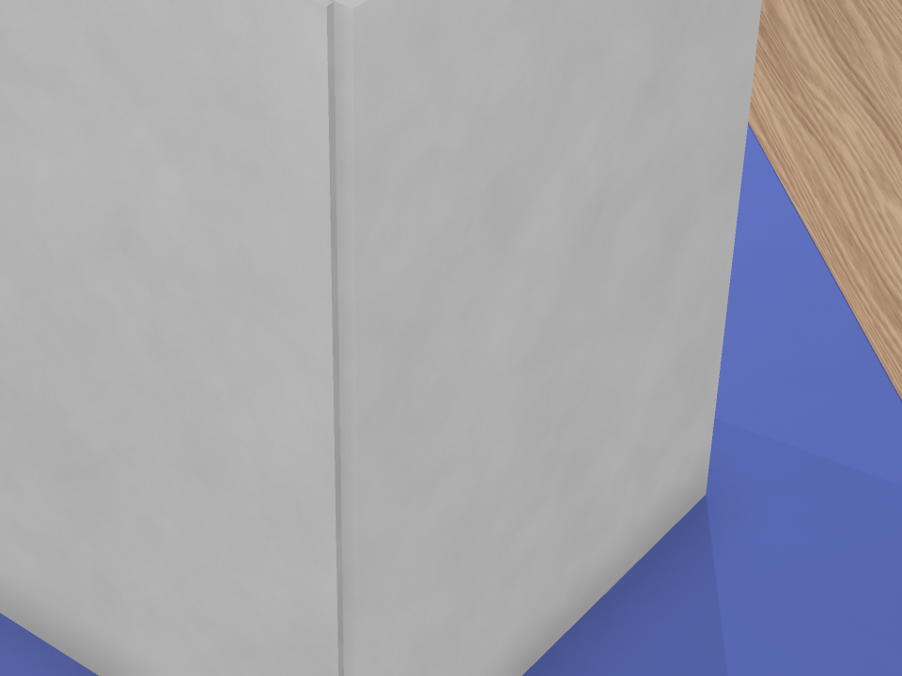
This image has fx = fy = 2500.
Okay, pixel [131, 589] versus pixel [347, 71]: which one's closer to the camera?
Pixel [347, 71]
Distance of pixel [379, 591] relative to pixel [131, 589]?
15.0cm
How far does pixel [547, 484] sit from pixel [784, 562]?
18.7cm
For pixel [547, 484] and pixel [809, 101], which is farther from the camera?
Pixel [809, 101]
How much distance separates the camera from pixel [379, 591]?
104.5cm
